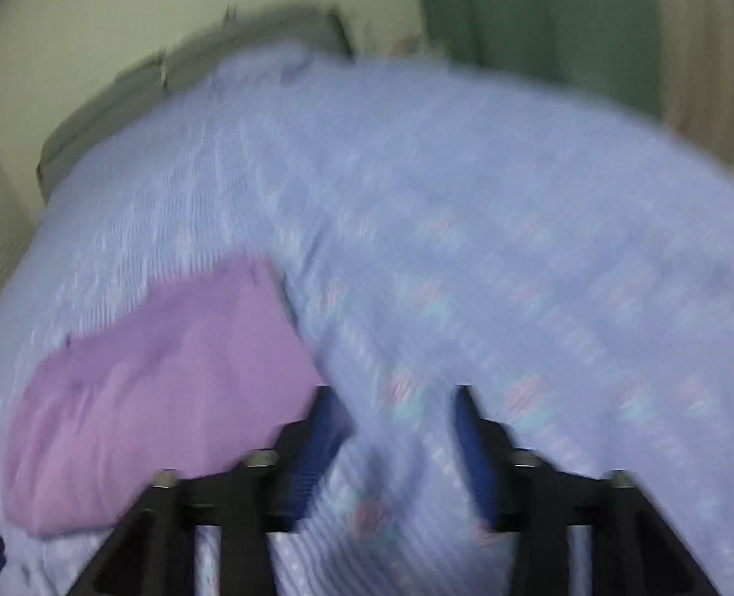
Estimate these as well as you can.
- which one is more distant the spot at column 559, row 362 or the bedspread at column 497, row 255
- the bedspread at column 497, row 255
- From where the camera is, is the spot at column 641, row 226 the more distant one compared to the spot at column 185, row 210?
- no
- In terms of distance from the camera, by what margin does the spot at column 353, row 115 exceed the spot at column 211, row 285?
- 22.4 centimeters
